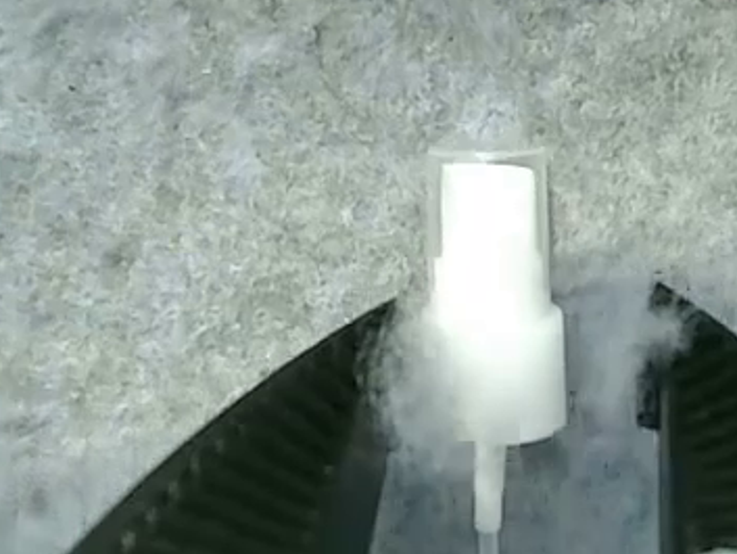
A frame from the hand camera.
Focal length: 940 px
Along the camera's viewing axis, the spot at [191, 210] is 14.6 centimetres out.
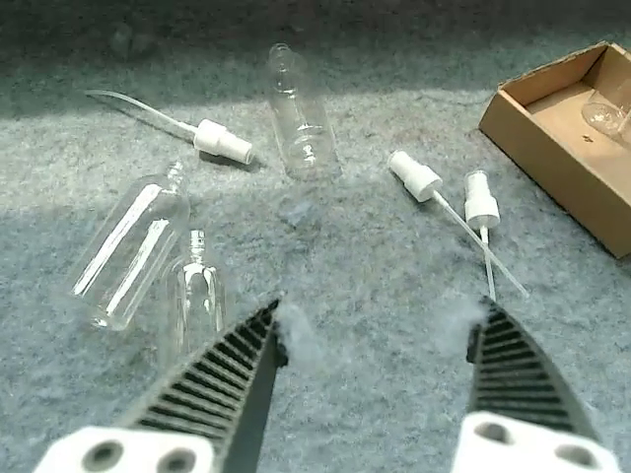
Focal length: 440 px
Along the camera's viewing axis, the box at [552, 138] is 32.7 centimetres out.
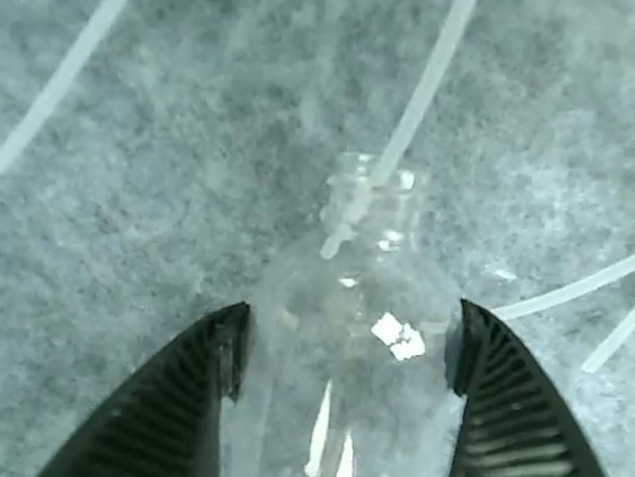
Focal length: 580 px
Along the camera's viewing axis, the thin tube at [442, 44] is 11.7 centimetres out.
